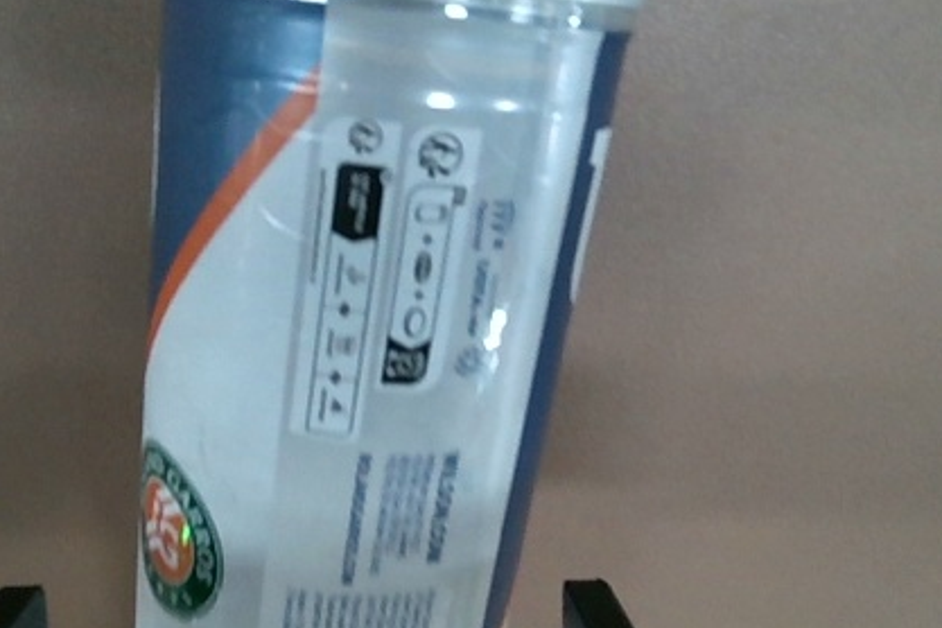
In this camera frame, the fingers aim at the can at (387, 123) once they move up.
To reach the can at (387, 123), the hand has to go right.
The camera's distance to the can at (387, 123) comes out to 11 centimeters.
